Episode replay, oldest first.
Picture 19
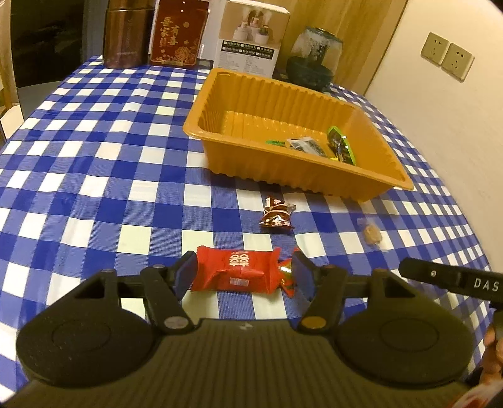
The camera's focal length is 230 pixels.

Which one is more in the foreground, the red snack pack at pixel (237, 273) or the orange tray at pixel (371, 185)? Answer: The red snack pack
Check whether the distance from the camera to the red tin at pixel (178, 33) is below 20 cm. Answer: No
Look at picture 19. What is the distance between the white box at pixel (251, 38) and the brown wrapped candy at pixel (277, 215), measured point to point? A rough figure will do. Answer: About 39 cm
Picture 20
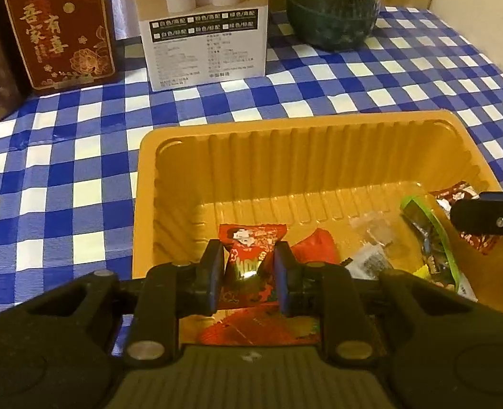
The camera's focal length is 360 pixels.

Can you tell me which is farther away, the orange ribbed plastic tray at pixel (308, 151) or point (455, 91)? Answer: Point (455, 91)
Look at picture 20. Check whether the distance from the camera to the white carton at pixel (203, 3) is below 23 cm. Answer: No
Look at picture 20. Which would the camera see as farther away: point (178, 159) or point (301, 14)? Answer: Point (301, 14)
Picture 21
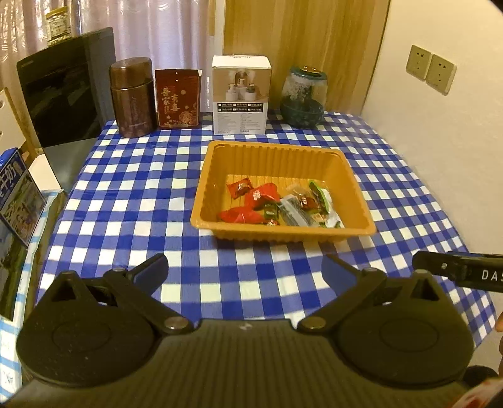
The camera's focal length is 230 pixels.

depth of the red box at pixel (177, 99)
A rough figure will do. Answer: About 52 cm
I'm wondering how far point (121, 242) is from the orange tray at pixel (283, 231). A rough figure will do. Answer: About 25 cm
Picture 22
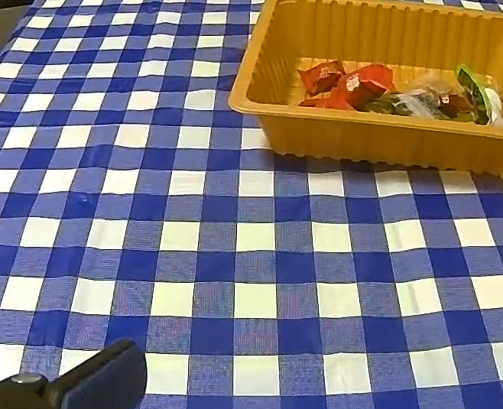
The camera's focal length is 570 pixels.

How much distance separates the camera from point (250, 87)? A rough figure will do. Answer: About 45 cm
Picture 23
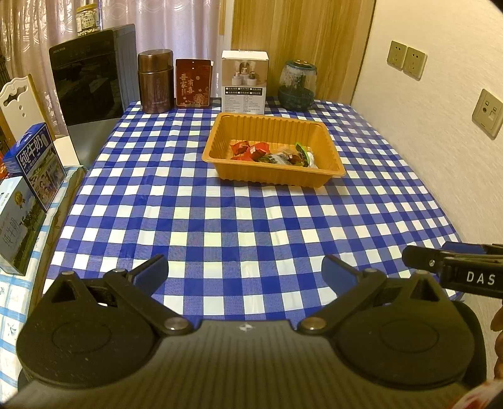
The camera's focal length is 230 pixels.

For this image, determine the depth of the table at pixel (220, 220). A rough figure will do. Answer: About 40 cm
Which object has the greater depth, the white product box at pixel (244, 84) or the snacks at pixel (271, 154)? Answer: The white product box
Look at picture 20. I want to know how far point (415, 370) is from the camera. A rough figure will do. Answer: About 5 cm
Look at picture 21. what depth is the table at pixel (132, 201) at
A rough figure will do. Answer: About 40 cm
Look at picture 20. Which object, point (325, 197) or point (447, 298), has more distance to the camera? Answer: Point (325, 197)
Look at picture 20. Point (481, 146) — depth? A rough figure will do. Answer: About 35 cm
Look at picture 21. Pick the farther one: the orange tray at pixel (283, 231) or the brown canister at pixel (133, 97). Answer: The brown canister
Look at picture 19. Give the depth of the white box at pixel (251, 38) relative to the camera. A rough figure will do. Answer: About 40 cm
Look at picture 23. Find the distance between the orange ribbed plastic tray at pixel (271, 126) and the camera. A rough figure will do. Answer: About 57 cm
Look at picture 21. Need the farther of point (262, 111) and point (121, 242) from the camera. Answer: Point (262, 111)
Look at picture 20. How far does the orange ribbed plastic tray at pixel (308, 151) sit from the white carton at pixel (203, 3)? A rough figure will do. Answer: About 18 cm
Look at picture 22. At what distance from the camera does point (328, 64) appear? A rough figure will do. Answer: About 54 cm
